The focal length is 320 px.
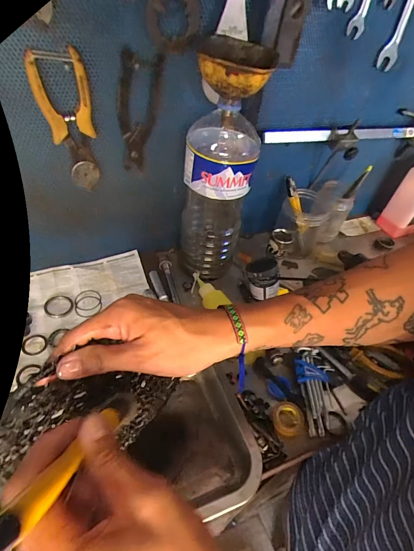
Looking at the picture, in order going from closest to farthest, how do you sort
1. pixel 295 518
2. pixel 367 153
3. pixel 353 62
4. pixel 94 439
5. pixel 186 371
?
pixel 94 439 < pixel 186 371 < pixel 295 518 < pixel 353 62 < pixel 367 153

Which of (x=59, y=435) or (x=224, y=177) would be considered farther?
(x=224, y=177)

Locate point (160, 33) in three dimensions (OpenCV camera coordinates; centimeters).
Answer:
(-5.4, -28.5, 38.2)

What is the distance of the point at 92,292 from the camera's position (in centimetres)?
54.9

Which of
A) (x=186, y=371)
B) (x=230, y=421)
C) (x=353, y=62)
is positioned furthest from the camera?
(x=353, y=62)

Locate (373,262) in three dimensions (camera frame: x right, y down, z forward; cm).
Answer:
(15.4, -1.2, 29.9)

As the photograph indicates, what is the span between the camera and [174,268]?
24.39 inches

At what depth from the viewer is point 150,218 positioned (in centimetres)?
56.5

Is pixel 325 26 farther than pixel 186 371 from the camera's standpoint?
Yes

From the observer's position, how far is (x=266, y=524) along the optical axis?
109.5cm

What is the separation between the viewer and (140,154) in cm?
47.1

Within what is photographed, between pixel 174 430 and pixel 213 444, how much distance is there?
0.172 ft

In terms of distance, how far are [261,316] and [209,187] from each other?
24.4 centimetres

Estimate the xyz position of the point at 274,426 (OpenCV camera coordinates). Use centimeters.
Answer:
(8.8, 19.8, 42.5)

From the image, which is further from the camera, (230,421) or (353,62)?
(353,62)

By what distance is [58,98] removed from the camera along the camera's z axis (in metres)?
0.396

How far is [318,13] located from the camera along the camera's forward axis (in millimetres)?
450

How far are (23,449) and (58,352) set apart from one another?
0.099 m

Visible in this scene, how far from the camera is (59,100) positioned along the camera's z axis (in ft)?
1.303

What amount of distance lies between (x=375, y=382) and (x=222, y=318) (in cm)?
32.0

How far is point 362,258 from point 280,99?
33.0 centimetres

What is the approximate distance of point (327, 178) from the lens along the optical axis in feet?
2.228

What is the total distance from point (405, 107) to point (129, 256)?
624 millimetres
